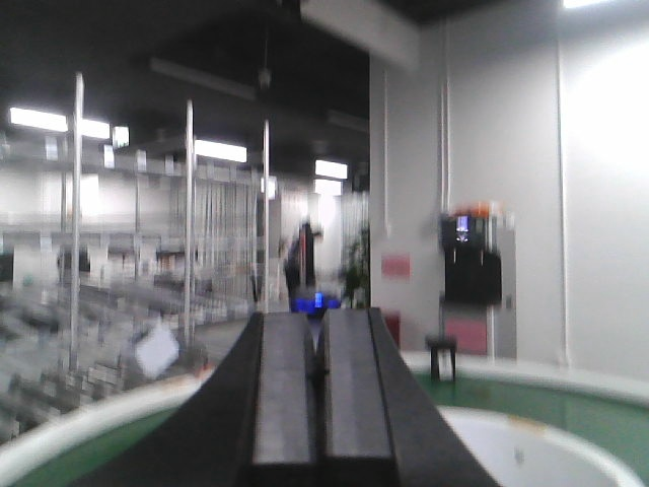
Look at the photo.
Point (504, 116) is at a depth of 3.80 metres.
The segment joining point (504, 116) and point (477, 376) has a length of 2.72 metres.
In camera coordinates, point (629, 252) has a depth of 3.24 metres.
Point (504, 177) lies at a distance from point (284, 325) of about 3.96 metres.
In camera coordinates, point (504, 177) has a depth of 3.77 metres.
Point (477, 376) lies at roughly 1.60 metres from the camera.
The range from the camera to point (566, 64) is 3.52 metres.
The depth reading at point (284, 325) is 0.11 metres.
